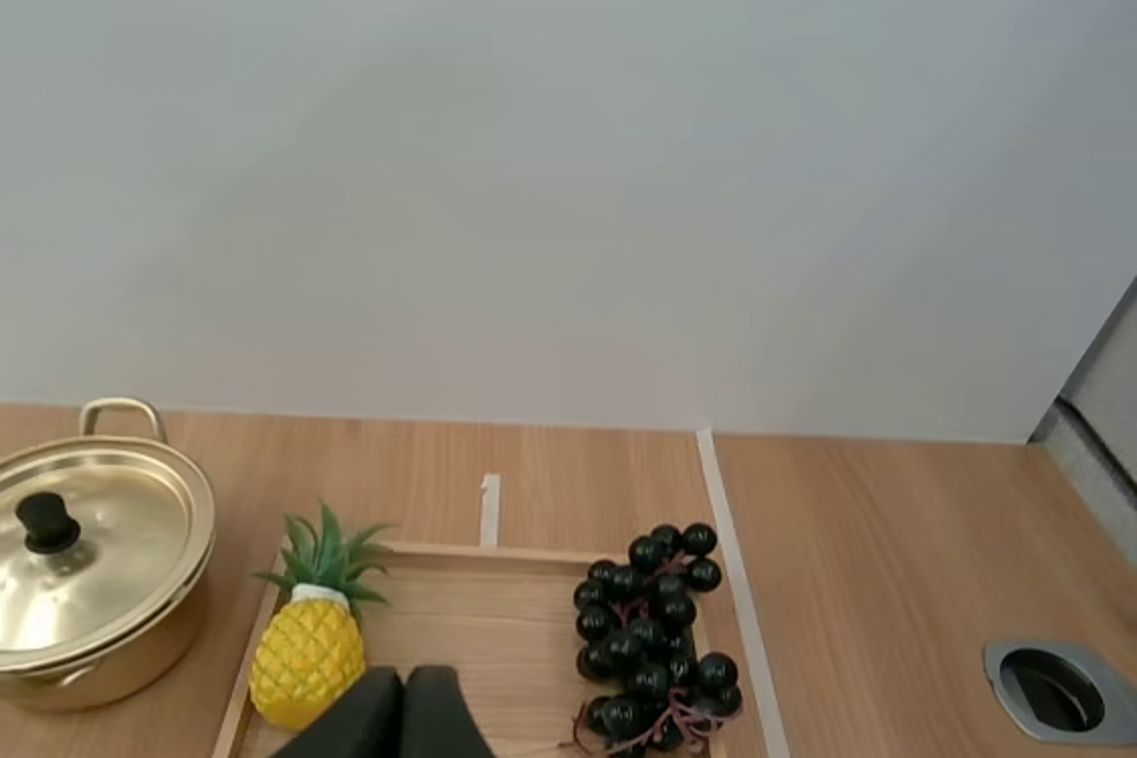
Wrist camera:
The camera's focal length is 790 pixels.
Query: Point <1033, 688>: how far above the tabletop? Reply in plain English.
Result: It's 0.0 cm up.
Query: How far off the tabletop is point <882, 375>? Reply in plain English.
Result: It's 5.8 cm up.
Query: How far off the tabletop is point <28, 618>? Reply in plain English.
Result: Its height is 7.2 cm.
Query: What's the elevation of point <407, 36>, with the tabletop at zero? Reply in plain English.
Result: Its height is 27.4 cm.
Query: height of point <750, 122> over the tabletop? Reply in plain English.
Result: It's 23.3 cm up.
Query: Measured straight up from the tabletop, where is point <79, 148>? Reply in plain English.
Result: Its height is 20.8 cm.
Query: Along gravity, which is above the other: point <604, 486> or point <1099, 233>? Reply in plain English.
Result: It's point <1099, 233>.
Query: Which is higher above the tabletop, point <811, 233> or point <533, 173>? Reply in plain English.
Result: Point <533, 173> is higher.
